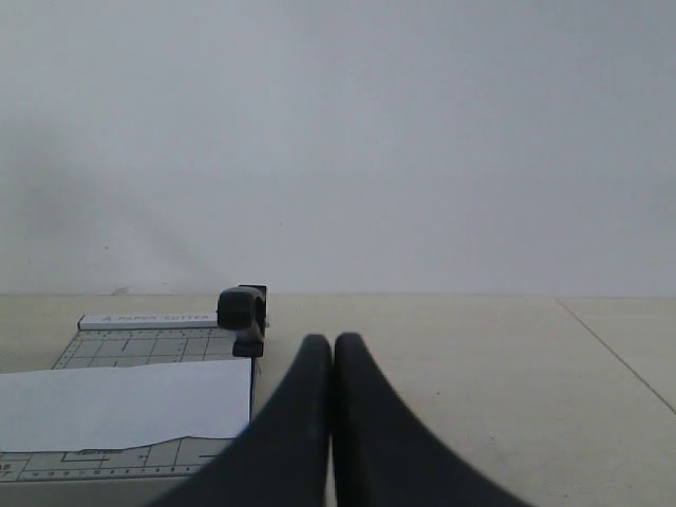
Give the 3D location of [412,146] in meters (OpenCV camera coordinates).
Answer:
(0.098, -0.096, 0.641)

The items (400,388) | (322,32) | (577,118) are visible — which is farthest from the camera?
(577,118)

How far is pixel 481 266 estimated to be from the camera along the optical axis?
70.9 cm

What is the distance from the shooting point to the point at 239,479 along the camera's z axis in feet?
0.21

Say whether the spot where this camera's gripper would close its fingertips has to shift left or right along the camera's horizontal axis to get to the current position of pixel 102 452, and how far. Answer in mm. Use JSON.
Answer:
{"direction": "left", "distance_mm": 167}

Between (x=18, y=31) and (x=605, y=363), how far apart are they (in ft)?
2.43

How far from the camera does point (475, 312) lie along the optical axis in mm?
682

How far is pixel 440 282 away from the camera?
717 millimetres

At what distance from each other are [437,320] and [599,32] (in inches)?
15.10

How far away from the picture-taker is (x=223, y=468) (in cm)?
6.7

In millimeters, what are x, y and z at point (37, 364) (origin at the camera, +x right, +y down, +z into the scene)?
(-306, 146, 547)

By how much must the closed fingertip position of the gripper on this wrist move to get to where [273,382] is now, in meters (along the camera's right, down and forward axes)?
(-0.060, 0.125, 0.406)

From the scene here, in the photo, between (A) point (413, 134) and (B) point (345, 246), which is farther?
(B) point (345, 246)

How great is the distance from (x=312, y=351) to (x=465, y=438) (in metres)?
0.41

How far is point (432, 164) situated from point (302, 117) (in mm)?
171

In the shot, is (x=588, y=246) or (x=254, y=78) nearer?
(x=254, y=78)

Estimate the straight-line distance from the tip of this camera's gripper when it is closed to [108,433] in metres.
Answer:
0.35

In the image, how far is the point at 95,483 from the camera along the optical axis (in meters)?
0.36

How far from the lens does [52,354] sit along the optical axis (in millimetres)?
565

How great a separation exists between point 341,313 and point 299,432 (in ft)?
1.96

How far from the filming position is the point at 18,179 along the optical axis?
0.64 meters

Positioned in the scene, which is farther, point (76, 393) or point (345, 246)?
point (345, 246)

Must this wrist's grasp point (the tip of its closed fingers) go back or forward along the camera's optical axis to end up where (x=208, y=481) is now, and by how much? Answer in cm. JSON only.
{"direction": "back", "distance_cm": 5.6}

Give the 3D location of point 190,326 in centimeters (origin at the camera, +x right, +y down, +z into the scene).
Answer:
(-15.0, 10.8, 55.2)

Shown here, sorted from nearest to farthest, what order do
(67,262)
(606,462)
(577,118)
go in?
(606,462)
(577,118)
(67,262)

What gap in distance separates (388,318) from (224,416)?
288mm

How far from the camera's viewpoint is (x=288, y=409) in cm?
8.4
